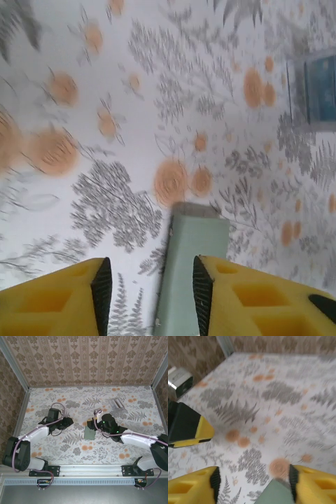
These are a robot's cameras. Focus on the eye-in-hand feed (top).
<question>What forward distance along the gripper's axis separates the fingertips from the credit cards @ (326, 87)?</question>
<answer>12.4in</answer>
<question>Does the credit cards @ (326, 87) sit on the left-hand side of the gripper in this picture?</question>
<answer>no</answer>
